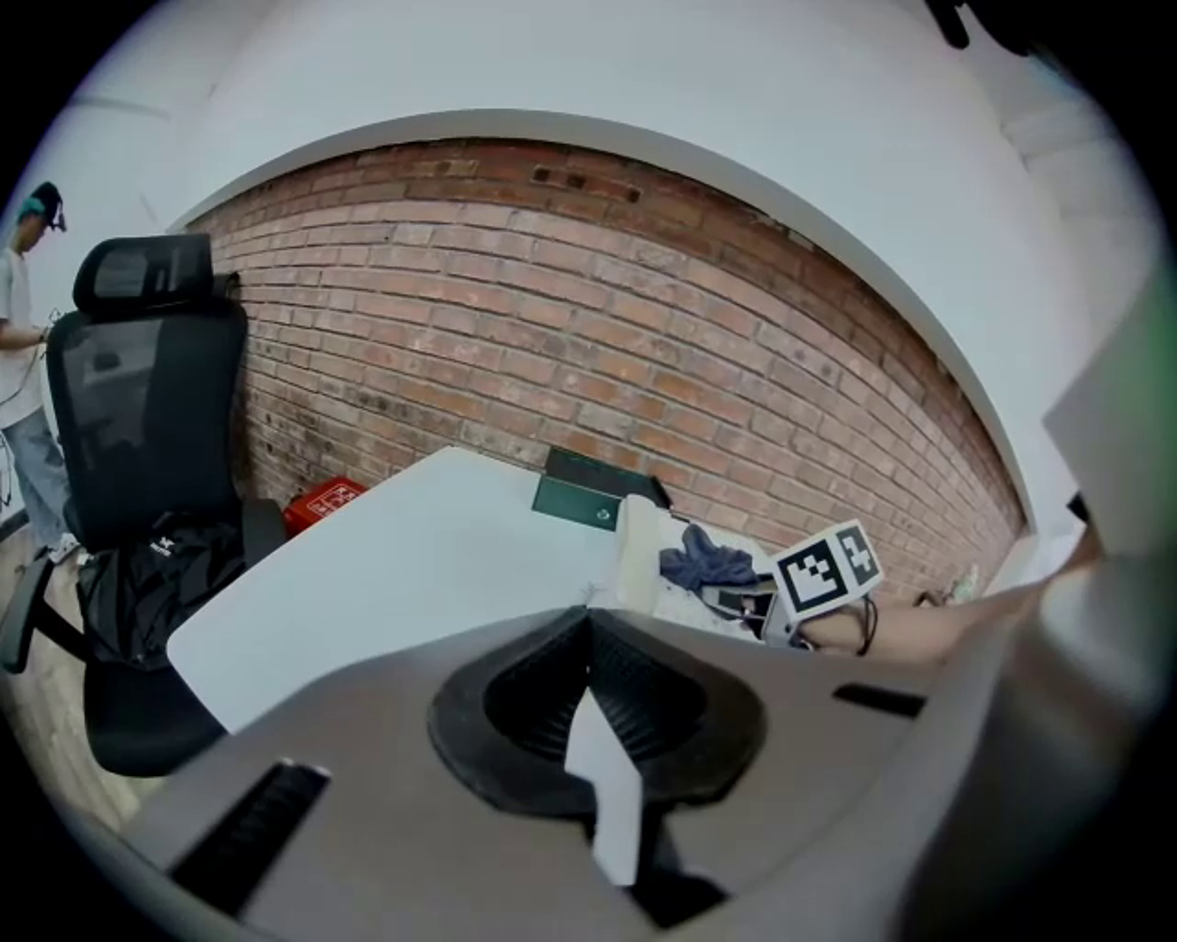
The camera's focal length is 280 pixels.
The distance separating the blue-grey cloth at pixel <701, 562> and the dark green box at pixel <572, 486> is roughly 23.6 cm.
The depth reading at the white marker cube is 17.6 cm.
